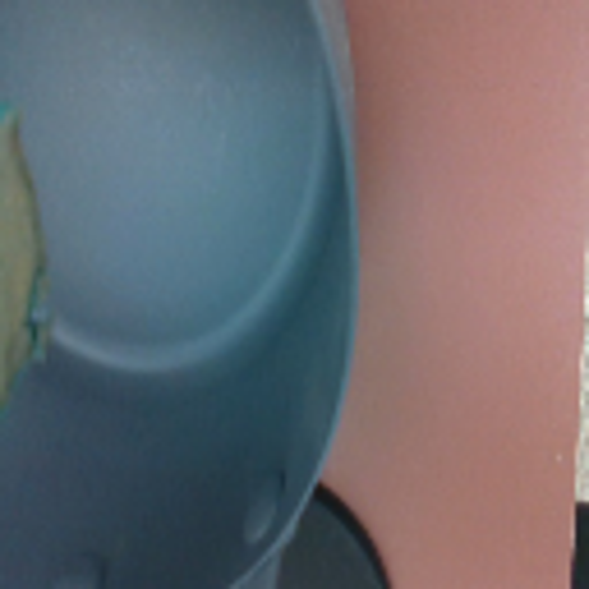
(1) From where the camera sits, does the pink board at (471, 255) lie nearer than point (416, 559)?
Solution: Yes.
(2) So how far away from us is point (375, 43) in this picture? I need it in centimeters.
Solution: Its depth is about 14.2 cm.
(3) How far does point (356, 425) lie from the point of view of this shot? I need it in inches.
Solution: It's roughly 6.8 in from the lens.
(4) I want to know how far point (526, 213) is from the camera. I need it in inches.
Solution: That's 6.2 in.
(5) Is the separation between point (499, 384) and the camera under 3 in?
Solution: No.
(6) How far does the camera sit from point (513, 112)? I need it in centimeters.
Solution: It's 14.9 cm away.
